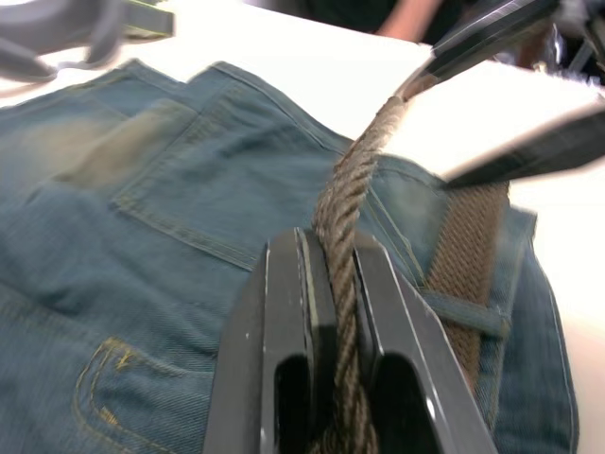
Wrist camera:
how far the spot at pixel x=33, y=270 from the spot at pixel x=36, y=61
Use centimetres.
31.8 cm
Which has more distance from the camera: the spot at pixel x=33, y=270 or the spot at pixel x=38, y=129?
the spot at pixel x=38, y=129
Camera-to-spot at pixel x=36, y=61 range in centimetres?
41.7 cm
